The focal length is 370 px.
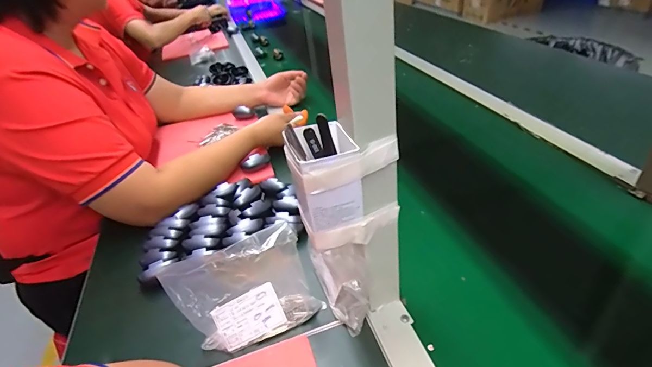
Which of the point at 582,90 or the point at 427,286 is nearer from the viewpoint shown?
the point at 427,286

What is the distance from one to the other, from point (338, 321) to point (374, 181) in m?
0.19

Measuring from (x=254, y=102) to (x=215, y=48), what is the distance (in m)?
0.61

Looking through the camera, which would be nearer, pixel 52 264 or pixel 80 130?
pixel 80 130

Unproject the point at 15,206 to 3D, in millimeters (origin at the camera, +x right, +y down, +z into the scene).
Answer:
(-500, 36, 596)

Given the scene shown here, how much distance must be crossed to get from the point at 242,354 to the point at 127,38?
117.7 cm

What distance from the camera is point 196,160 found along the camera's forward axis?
0.62m

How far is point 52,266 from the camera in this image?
64.9 centimetres

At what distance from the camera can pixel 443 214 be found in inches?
23.66

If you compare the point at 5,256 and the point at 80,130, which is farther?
the point at 5,256

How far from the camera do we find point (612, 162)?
1.887 feet

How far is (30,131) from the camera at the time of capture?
0.49m

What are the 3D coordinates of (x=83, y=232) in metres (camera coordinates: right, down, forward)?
(-0.423, 0.085, 0.645)

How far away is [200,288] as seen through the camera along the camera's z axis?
15.57 inches

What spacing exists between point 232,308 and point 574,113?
145.0 cm

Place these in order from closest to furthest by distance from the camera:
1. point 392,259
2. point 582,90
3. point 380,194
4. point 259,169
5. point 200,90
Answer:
1. point 380,194
2. point 392,259
3. point 259,169
4. point 200,90
5. point 582,90

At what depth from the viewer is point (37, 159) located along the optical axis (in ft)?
1.64

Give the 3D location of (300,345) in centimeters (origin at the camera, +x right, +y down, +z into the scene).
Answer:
(-2.7, 17.5, 39.9)

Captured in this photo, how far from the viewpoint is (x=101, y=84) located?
0.67 m

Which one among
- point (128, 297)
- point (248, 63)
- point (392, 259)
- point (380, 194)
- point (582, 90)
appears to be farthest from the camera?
point (248, 63)

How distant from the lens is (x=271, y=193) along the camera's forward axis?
63.8cm

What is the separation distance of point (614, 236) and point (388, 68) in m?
0.51

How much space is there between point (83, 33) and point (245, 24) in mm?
1017
